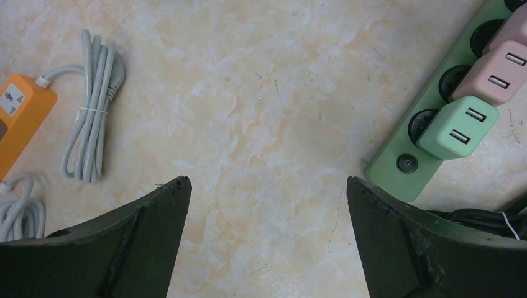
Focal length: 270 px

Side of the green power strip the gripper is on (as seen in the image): left
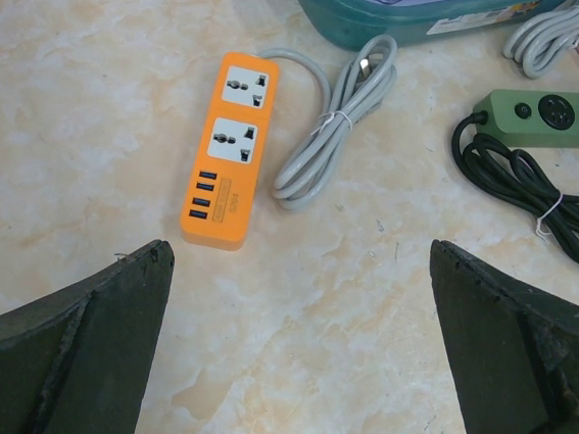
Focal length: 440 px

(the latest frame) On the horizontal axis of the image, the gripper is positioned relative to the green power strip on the left.
